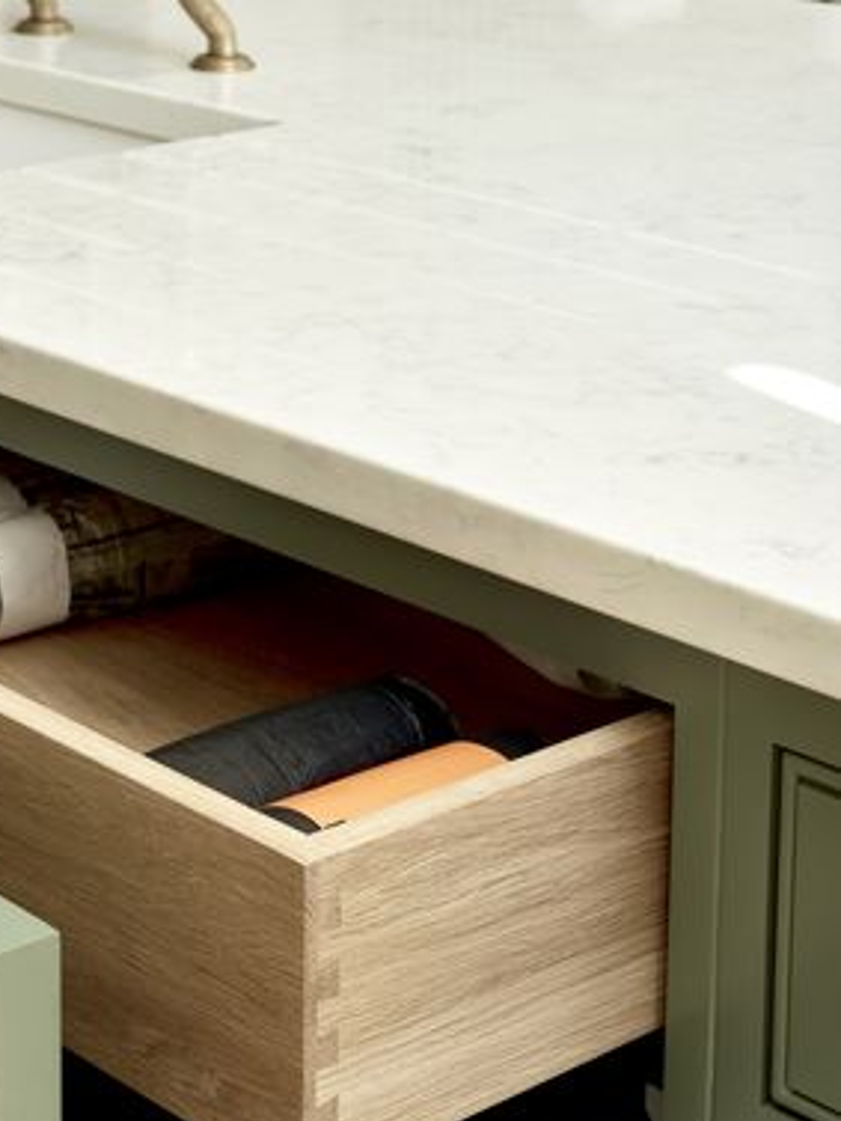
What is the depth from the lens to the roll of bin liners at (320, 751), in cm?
176.0
